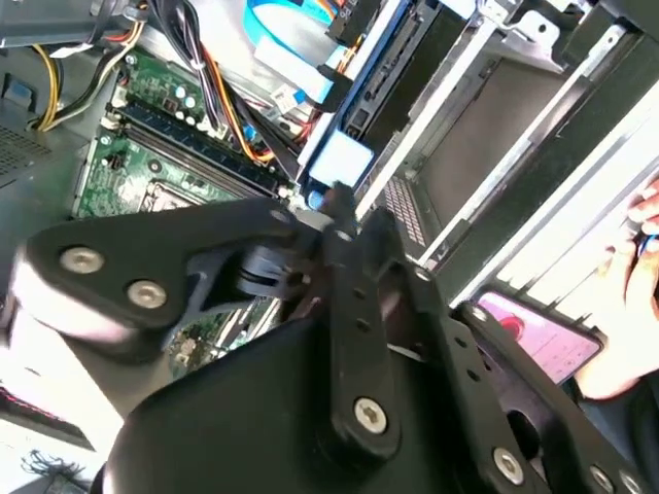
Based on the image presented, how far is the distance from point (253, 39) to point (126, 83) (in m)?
0.217

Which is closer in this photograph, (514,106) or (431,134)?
(514,106)

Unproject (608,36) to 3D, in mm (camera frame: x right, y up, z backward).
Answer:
(108, 80, -156)

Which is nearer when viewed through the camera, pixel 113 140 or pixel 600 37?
pixel 600 37

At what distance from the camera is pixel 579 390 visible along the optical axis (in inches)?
19.63

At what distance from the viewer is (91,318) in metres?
0.062

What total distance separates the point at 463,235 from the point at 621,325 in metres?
0.296

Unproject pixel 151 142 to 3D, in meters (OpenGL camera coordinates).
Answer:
(-0.144, 0.084, -0.332)

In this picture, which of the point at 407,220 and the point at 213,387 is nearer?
the point at 213,387

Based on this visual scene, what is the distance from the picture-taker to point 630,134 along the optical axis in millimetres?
338

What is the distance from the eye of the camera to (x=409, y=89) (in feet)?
0.602

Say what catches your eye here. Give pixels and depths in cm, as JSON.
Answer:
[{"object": "disk", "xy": [340, 164], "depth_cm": 19.7}]

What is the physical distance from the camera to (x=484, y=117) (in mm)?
275

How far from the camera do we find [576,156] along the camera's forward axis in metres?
0.173

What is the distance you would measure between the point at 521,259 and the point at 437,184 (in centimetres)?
16.0

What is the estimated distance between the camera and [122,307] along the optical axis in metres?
0.064

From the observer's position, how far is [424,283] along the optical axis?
0.121m

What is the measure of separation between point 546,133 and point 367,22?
0.091 meters
